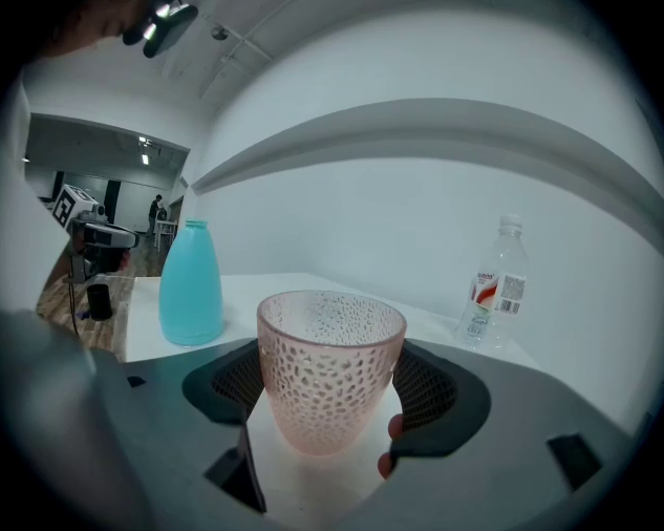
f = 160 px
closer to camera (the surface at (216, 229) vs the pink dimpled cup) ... pink dimpled cup
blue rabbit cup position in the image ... not in this picture
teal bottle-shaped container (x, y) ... (191, 285)
